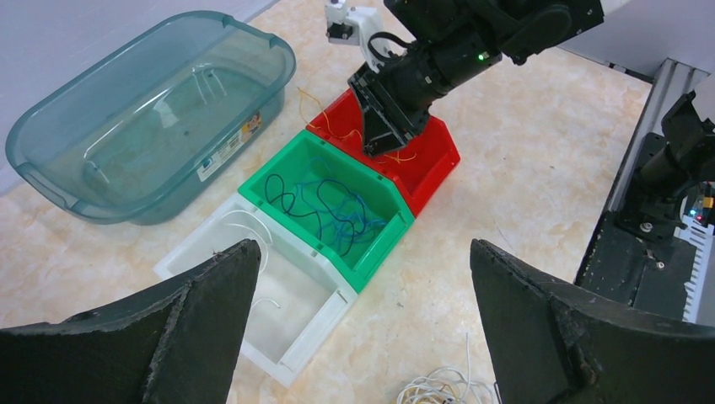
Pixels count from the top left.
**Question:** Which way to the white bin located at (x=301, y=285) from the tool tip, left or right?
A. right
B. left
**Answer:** B.

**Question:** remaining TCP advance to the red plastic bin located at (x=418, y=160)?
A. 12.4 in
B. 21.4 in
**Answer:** A.

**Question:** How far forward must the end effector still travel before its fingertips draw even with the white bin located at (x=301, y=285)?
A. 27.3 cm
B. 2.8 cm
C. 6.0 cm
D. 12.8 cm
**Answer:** D.

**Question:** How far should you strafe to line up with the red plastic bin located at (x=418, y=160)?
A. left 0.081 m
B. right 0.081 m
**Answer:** B.

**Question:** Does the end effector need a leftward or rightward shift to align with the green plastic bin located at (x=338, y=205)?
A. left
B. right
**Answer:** A.

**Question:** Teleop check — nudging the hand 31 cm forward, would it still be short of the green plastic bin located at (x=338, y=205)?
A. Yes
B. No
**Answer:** B.

